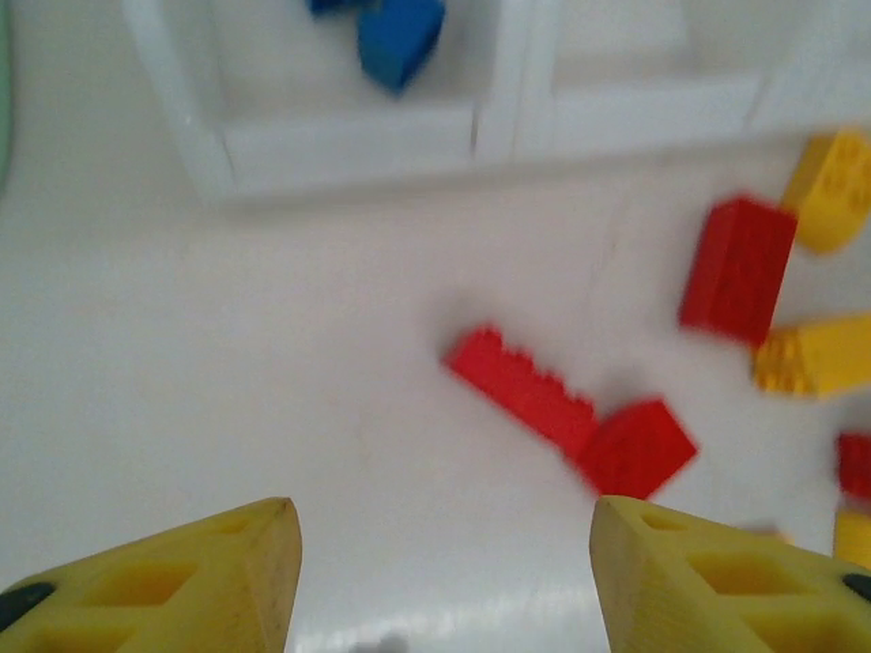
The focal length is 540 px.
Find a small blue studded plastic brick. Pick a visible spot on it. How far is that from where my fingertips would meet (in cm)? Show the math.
Where the fingertips would meet: pixel (445, 524), depth ≈ 9.4 cm
Small blue studded plastic brick: pixel (398, 33), depth ≈ 20.7 cm
Ahead = object depth − fingertip depth = 20.7 − 9.4 = 11.3 cm
Right of the fingertips ≈ -1.6 cm
Down from the fingertips ≈ -14.8 cm
Total distance = √(ahead² + right² + down²) = √(11.3² + (-1.6)² + (-14.8)²) = 18.7 cm
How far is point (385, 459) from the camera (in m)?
0.232
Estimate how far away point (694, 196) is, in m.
0.258
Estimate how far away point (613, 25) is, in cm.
25.2
